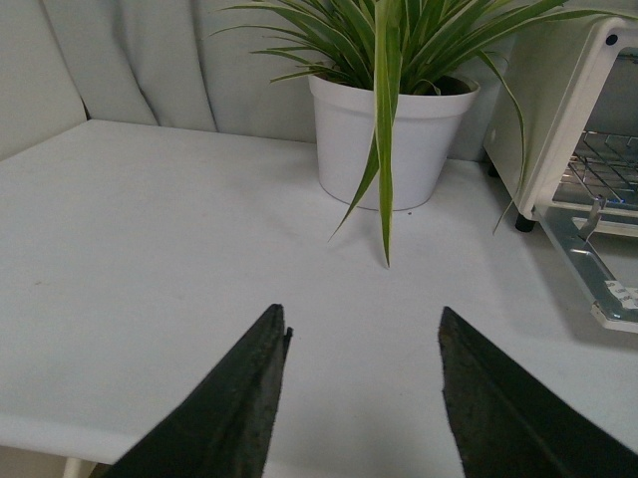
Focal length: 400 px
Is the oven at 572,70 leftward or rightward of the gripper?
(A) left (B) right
B
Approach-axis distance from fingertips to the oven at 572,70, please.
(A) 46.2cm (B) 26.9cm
B
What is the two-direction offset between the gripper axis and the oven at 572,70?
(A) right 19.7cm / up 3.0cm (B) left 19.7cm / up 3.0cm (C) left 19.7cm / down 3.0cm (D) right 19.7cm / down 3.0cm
A
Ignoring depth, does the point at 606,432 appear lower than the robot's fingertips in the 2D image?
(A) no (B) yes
B
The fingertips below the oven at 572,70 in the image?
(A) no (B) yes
B
